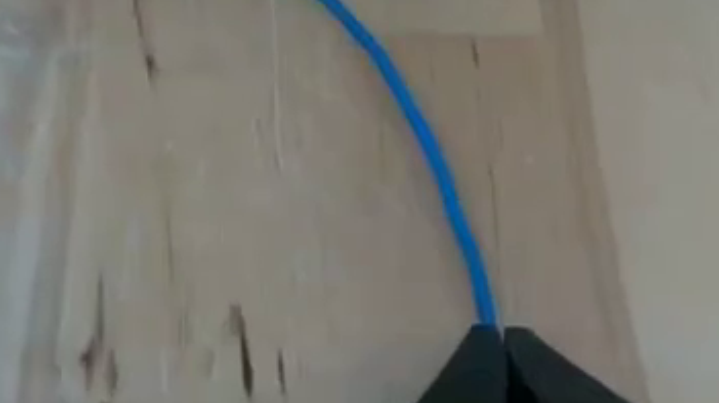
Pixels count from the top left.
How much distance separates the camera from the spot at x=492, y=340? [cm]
The depth is 9.4 centimetres.
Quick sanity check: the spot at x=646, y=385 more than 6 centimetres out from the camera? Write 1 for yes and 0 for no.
1
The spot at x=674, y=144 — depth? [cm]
That's 12.3 centimetres.
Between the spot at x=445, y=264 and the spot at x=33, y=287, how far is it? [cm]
Roughly 6.8 centimetres in a straight line.
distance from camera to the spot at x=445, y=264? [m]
It's roughly 0.114 metres from the lens.
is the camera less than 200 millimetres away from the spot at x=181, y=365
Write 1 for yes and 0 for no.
1
